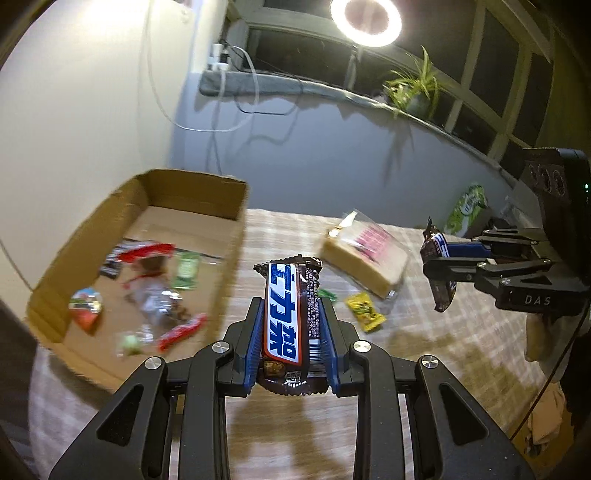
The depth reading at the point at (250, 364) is 7 cm.
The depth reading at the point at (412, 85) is 54 cm.
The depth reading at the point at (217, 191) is 28 cm.
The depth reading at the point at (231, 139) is 63 cm.
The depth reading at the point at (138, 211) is 27 cm.
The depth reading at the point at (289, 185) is 76 cm.
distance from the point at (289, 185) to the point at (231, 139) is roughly 25 cm
